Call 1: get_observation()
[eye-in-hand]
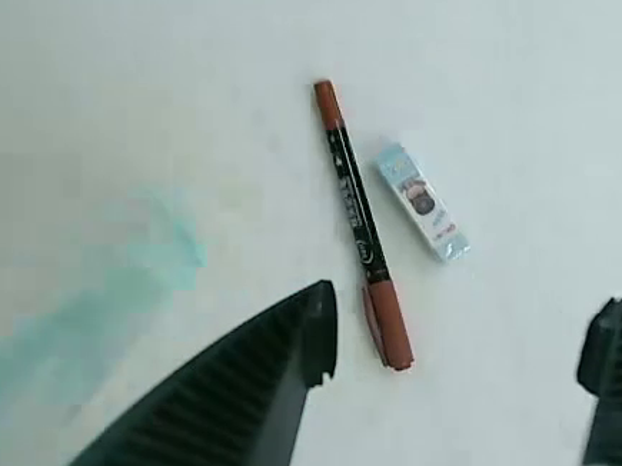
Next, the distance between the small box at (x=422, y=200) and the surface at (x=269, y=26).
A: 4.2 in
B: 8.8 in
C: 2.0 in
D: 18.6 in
A
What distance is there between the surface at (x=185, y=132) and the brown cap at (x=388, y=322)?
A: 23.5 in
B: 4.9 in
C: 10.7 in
B
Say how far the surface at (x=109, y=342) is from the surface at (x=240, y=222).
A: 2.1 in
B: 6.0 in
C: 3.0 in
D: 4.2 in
C
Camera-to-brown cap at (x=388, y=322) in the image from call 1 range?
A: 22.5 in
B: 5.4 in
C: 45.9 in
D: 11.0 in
D
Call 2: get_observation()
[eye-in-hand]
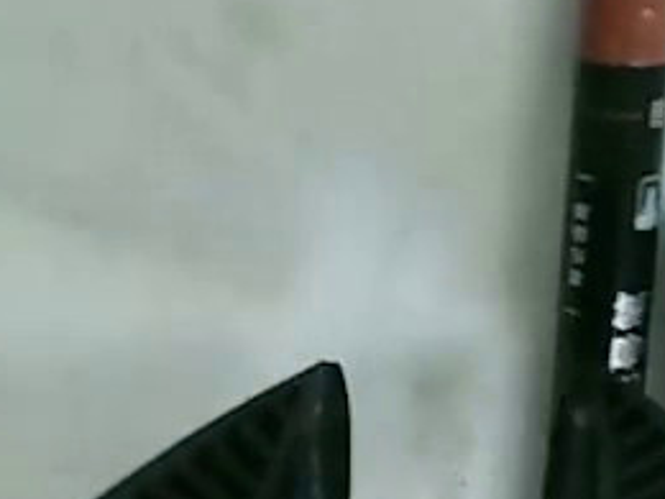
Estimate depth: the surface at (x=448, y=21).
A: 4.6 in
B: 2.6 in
A
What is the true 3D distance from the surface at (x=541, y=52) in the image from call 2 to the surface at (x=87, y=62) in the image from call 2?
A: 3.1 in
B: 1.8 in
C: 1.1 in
B
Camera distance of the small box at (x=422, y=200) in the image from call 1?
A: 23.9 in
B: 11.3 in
B
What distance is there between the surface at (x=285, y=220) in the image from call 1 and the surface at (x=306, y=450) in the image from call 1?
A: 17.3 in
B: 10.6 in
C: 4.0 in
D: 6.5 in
C
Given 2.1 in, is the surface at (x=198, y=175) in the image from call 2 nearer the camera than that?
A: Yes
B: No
B
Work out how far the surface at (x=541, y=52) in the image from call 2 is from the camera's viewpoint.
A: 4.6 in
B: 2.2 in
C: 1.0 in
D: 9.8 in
A
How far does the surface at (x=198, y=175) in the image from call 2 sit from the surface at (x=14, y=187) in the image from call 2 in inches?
0.8 in
